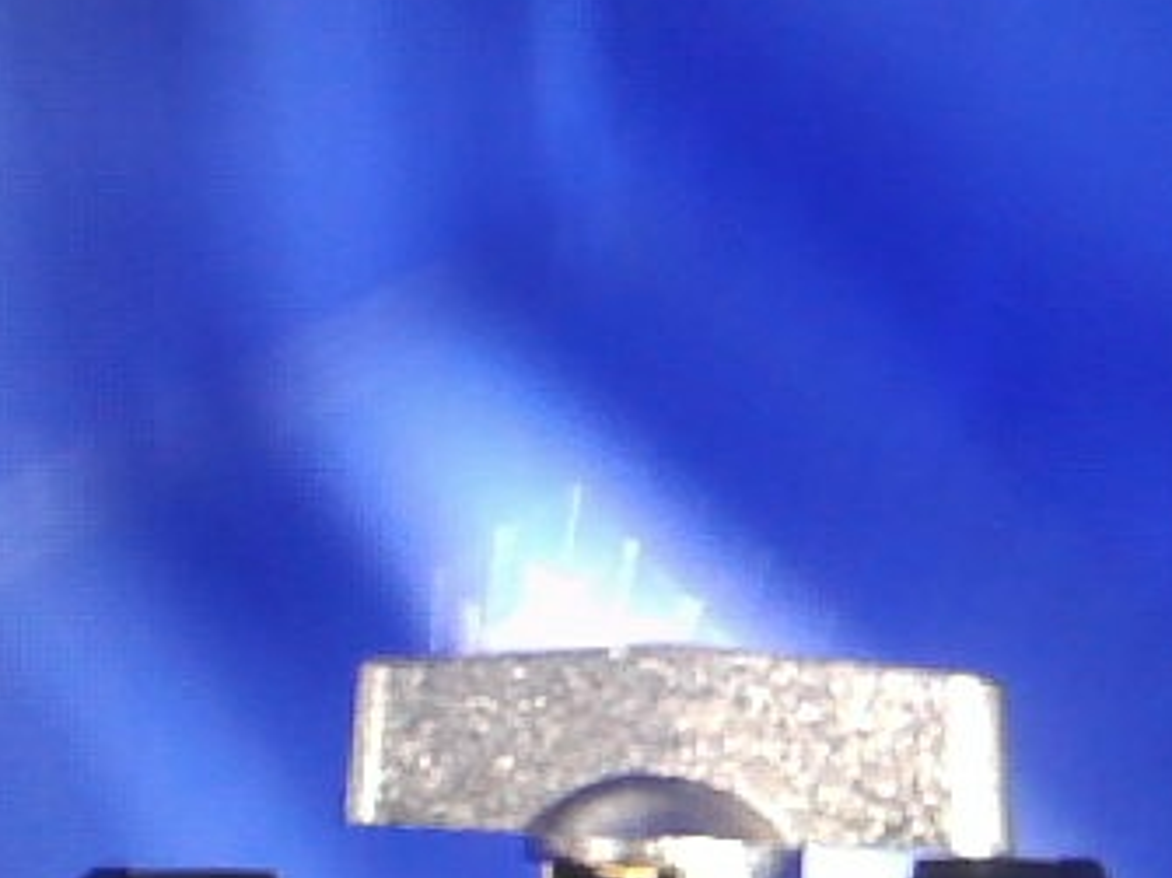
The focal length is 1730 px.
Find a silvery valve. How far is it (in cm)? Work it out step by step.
Position in the image: (666, 778)
Opposite edges: (348, 802), (1002, 802)
Size in the image = 1002 − 348 = 654 px
Actual size ≈ 4.9 cm
Depth = focal length × actual size / size in the image = 1730 × 4.9 / 654 = 13.0 cm
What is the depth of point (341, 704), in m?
0.394
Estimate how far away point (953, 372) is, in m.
0.399
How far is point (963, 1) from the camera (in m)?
0.347
